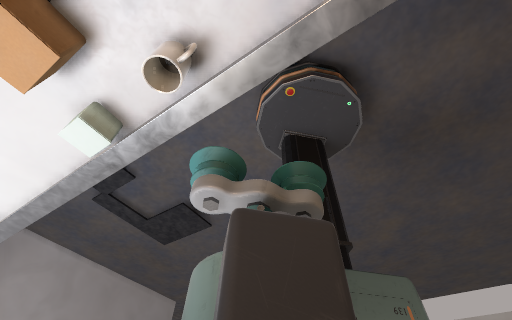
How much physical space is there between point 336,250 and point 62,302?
11.508 ft

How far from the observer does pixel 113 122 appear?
0.685 m

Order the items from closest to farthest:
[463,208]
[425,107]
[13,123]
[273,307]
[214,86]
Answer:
[273,307] < [214,86] < [13,123] < [425,107] < [463,208]

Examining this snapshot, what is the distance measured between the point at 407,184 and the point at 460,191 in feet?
1.449

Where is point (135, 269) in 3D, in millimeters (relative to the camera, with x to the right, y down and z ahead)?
(-1430, 1300, 3127)

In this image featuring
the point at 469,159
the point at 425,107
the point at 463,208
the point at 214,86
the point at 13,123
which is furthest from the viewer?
the point at 463,208

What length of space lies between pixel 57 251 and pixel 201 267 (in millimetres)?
3505

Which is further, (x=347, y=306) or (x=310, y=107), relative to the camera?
(x=310, y=107)

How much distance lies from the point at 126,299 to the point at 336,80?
3.415 metres

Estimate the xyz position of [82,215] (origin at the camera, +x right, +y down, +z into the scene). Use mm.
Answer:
(-1613, 516, 2449)

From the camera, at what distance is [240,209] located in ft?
0.247

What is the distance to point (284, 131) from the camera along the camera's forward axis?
143.8cm

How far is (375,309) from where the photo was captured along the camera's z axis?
24.08 inches

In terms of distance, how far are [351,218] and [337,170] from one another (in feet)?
2.068

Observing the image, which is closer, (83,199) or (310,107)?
(310,107)

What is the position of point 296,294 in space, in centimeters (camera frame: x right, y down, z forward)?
(0.9, 3.1, 6.0)

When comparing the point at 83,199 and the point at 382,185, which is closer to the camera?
the point at 382,185

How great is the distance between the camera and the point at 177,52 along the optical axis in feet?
1.748

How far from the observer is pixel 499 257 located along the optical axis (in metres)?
2.697

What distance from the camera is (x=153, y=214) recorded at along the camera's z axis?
2.404 metres

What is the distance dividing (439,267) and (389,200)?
55.44 inches

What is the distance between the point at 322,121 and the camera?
139.7 centimetres

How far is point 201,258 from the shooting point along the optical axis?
114.37 inches
